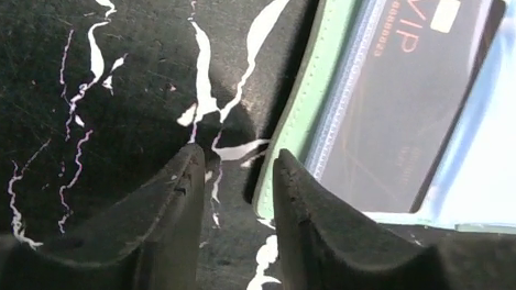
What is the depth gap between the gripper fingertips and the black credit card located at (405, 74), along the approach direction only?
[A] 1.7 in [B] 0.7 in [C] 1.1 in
[C] 1.1 in
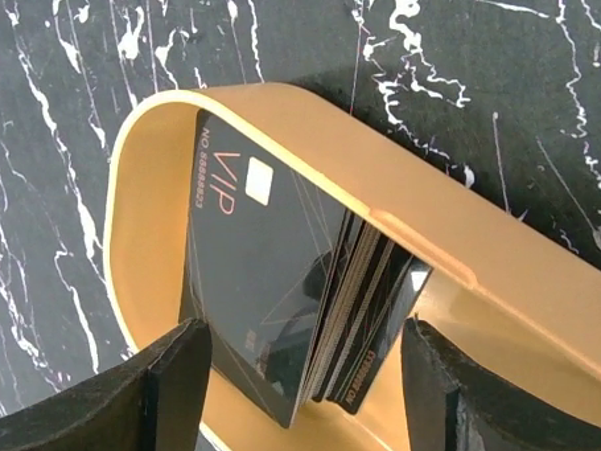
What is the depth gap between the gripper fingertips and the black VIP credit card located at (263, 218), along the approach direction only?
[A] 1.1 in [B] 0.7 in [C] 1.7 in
[A] 1.1 in
